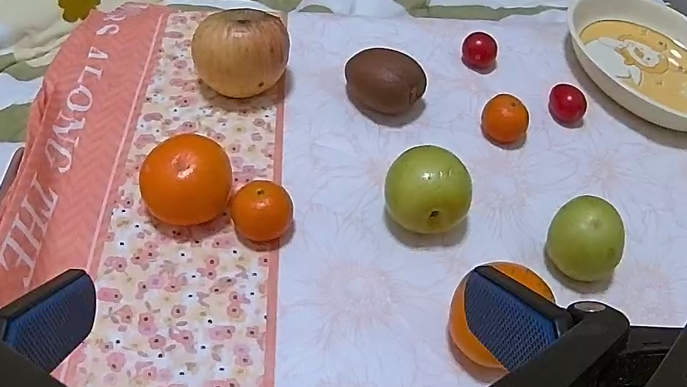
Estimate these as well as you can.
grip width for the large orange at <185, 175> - 0.06 metres
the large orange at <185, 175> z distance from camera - 0.34 metres
